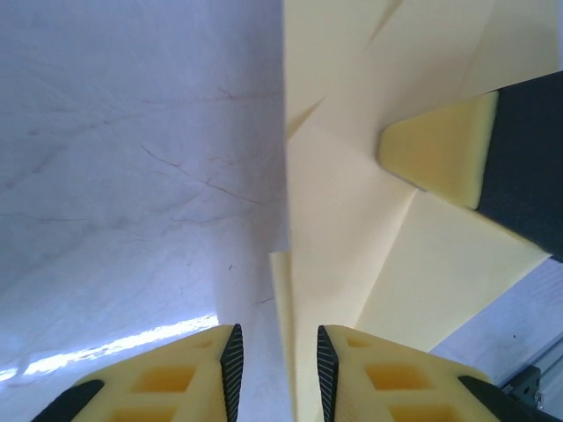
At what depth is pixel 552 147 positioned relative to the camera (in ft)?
0.313

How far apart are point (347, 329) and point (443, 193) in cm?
5.6

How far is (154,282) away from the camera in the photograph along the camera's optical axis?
0.141 m

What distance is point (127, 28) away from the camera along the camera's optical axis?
0.126 metres

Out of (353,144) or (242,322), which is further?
(242,322)

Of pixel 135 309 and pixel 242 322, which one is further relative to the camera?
pixel 242 322

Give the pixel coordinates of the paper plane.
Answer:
[343,220]

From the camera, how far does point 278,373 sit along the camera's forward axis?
0.606 feet

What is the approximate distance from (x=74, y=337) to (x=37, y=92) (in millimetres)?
86

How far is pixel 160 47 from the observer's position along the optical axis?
134 millimetres

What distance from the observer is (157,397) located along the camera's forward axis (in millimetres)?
57

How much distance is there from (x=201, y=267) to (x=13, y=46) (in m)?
0.102

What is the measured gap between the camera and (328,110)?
0.439ft

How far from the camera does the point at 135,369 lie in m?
0.066

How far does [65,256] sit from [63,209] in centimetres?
1.7

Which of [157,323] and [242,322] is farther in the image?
[242,322]

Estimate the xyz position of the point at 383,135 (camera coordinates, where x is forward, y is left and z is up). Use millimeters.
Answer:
(130, -40, 29)

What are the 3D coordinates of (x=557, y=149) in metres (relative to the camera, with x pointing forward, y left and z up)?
(0.095, -0.078, 0.018)
